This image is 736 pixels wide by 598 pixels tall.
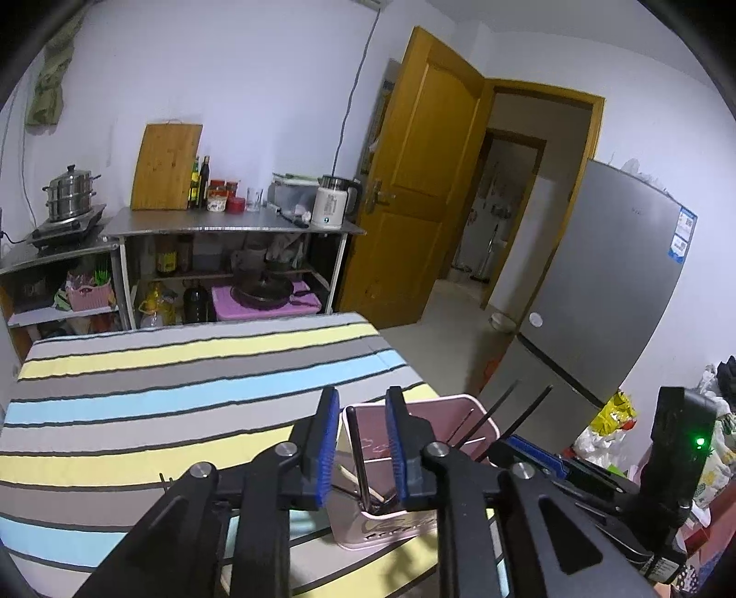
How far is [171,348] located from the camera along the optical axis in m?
0.397

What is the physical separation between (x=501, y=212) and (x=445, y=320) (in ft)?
7.166

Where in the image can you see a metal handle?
(357, 456)

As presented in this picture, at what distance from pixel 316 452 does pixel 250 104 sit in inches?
62.43

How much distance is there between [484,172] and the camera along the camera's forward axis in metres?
2.912

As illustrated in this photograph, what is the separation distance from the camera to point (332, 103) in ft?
4.070

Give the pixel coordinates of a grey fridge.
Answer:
[612,285]

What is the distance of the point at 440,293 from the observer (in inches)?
116.16

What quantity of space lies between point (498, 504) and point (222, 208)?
4.676 ft

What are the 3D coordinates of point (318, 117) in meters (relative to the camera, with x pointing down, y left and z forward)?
(-1.135, 0.256, 1.261)

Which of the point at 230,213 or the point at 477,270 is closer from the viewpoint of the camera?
the point at 230,213

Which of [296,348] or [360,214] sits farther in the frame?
[360,214]

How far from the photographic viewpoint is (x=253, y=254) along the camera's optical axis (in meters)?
1.382

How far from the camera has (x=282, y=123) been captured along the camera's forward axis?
118.3 centimetres

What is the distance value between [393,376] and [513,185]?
351.4 centimetres

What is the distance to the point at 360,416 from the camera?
0.241m

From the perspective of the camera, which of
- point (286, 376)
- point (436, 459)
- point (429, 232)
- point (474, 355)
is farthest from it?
point (474, 355)

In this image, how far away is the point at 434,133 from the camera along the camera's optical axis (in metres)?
1.307

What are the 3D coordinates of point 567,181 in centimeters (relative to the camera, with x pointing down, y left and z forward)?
(-130.2, -188.9, 188.2)
